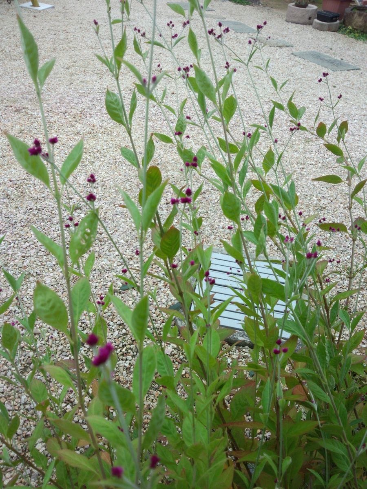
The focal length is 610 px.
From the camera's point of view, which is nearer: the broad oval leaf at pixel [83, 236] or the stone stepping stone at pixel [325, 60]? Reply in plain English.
Pretty sure it's the broad oval leaf.
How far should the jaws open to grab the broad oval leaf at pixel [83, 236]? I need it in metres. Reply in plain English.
Close to 0.04 meters.
